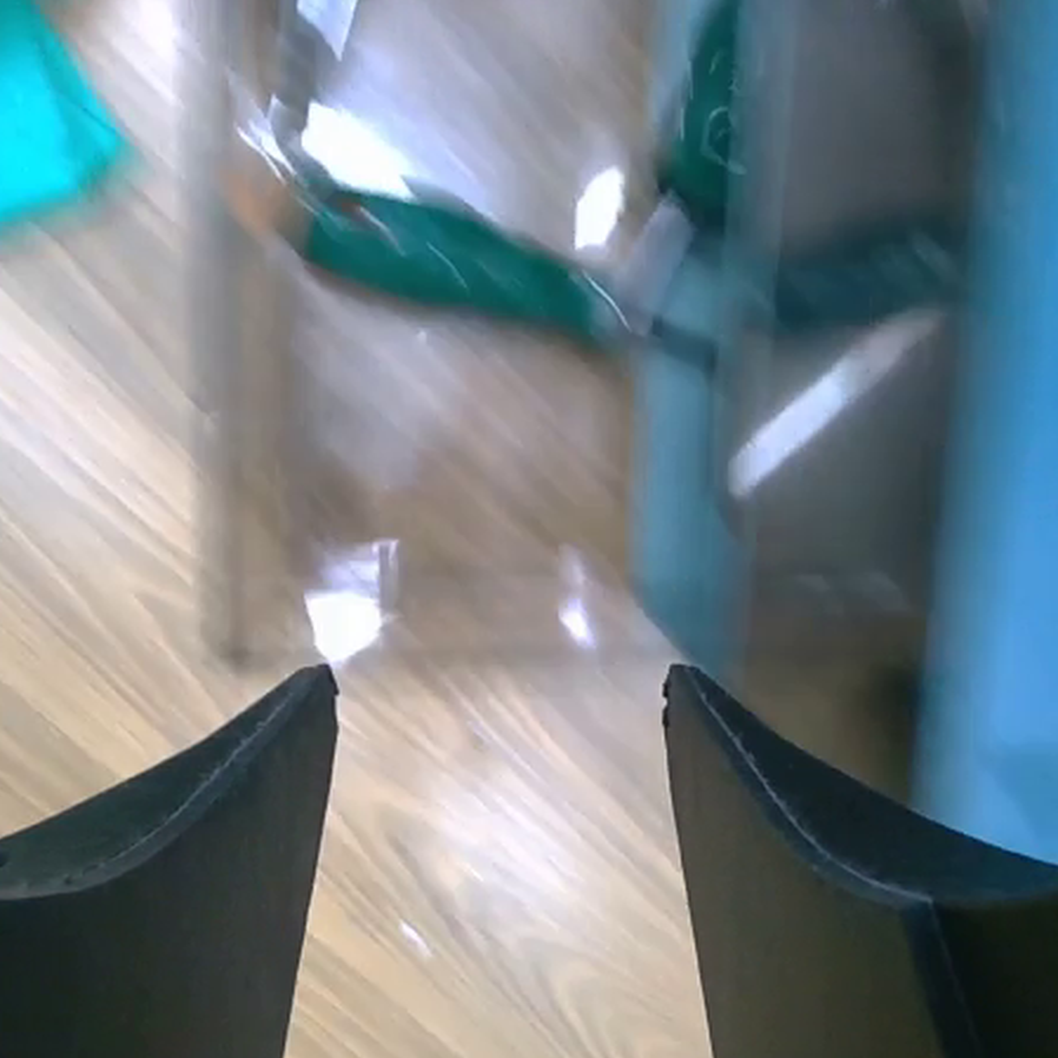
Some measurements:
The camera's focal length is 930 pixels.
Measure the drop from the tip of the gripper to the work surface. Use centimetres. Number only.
11.4
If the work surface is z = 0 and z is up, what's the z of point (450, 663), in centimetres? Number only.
0.0
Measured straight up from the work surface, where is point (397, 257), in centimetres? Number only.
1.7
